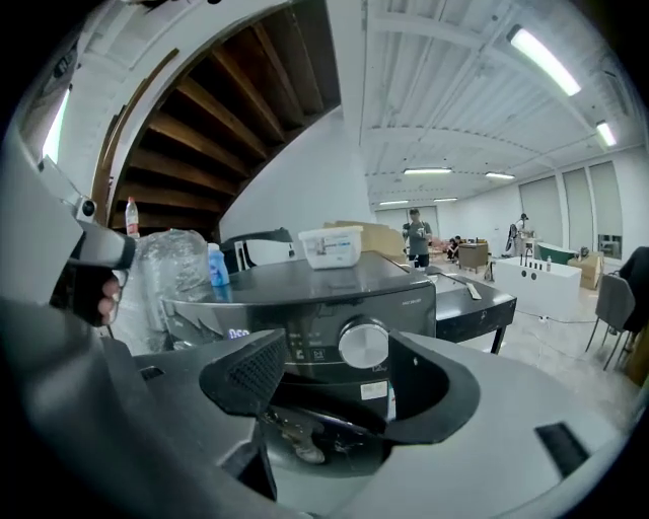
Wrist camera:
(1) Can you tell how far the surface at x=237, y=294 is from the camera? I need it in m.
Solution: 0.25 m
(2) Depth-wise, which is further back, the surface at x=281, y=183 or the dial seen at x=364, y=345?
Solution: the surface at x=281, y=183
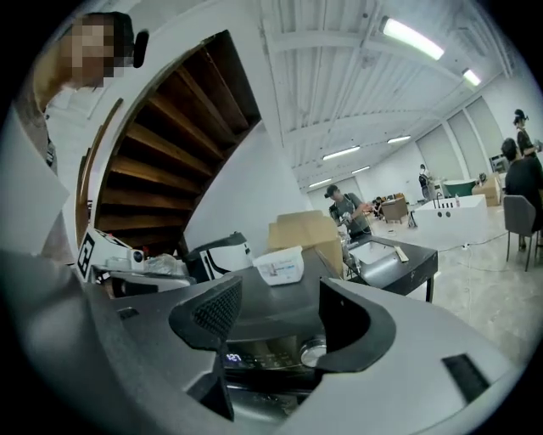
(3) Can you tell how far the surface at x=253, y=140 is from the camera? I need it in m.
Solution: 1.65 m
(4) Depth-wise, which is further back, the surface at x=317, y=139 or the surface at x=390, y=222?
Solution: the surface at x=390, y=222
